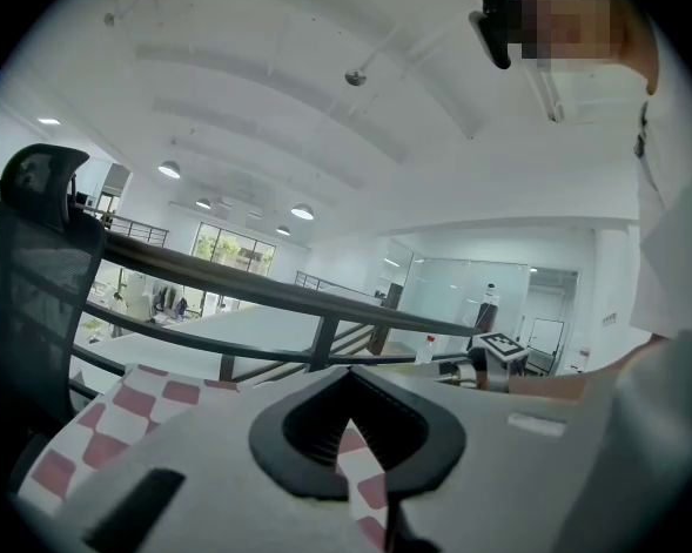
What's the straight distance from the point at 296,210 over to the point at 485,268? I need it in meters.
4.41 metres.
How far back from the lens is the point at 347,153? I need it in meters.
3.35 metres.
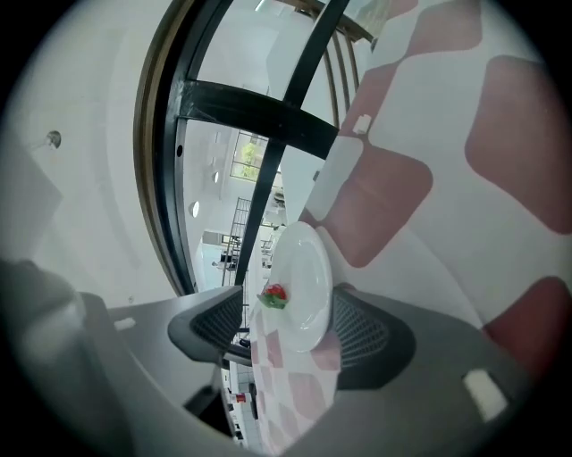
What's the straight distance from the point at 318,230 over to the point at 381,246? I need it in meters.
0.08 metres.
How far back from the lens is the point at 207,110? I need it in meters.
0.15 metres.
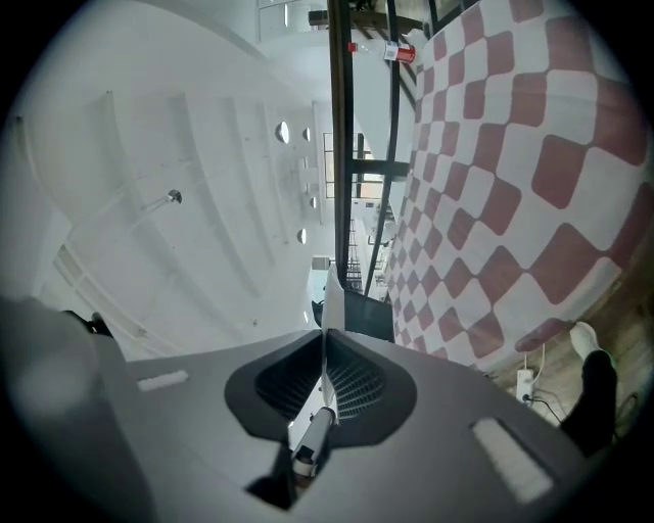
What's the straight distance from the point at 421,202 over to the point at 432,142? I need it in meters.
0.20 metres.
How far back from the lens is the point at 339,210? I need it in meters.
0.76 metres.
